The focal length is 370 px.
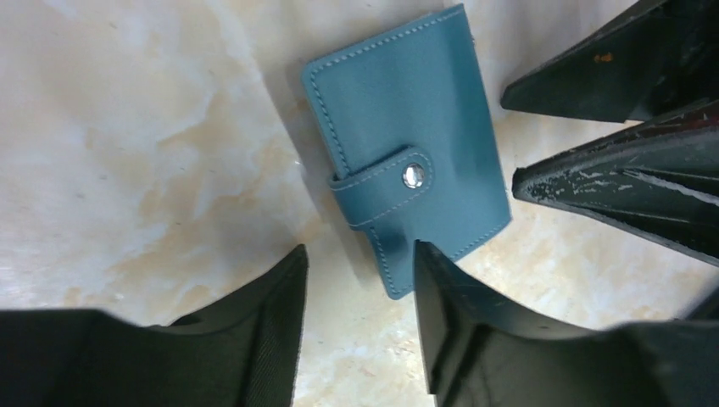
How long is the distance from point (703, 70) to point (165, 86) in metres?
0.215

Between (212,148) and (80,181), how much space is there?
0.040 metres

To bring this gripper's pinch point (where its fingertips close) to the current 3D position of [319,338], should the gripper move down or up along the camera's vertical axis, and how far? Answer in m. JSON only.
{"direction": "down", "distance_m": 0.043}

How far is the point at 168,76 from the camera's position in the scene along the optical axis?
118 millimetres

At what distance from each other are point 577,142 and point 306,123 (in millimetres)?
173

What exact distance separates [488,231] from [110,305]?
15.8 centimetres

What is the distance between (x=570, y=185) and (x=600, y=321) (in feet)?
0.698

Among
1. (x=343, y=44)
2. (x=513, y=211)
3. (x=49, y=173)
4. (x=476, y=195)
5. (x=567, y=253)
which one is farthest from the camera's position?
(x=567, y=253)

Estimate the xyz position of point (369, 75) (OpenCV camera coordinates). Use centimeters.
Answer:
(0.1, -4.5, 12.9)

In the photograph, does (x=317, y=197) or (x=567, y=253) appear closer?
(x=317, y=197)

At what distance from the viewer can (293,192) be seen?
14.6 cm

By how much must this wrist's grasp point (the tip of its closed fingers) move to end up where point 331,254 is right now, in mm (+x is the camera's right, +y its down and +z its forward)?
(-15, 3, 11)

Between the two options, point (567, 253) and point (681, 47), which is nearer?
point (681, 47)

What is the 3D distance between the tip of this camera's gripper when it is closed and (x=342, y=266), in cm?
2.0

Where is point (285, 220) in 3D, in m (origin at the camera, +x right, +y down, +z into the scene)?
(-0.032, 0.007, 0.147)

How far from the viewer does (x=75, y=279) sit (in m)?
0.118

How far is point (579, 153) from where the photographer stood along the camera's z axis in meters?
0.129

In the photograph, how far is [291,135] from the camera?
0.462 feet

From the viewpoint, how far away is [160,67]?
116 mm

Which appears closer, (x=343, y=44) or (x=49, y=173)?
(x=49, y=173)

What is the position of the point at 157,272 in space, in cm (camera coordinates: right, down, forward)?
(-7.4, 2.5, 12.9)

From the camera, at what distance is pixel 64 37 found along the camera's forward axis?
0.104 metres

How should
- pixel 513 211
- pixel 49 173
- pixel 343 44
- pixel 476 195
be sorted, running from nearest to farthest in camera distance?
1. pixel 49 173
2. pixel 343 44
3. pixel 476 195
4. pixel 513 211

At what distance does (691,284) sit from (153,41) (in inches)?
18.56

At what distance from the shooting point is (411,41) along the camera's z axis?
0.438 ft

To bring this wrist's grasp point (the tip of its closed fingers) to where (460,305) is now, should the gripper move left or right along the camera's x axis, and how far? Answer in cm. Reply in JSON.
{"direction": "right", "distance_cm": 2.3}

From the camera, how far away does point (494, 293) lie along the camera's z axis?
0.095 m
